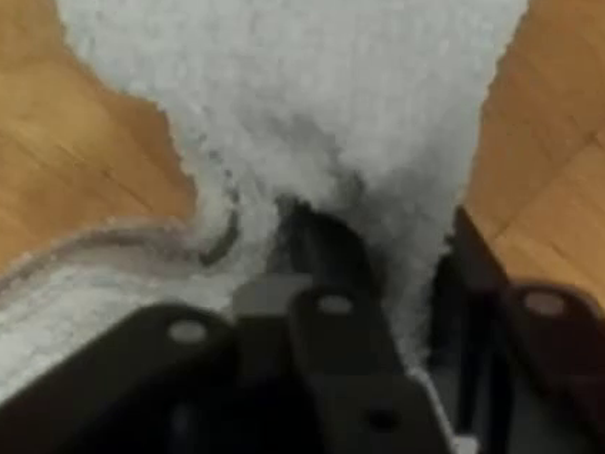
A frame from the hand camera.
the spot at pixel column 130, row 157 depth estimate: 36 cm
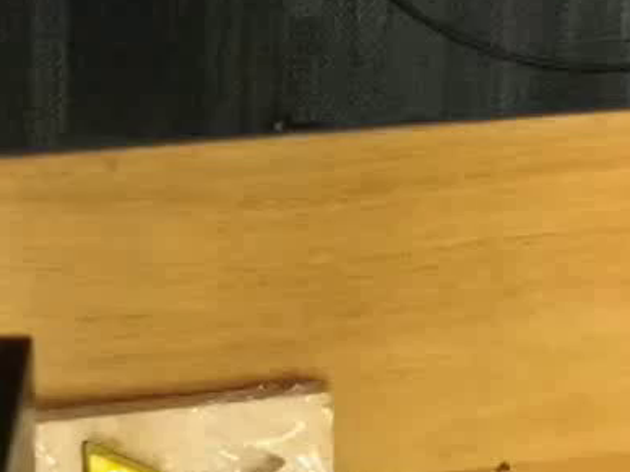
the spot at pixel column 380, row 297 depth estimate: 49 cm
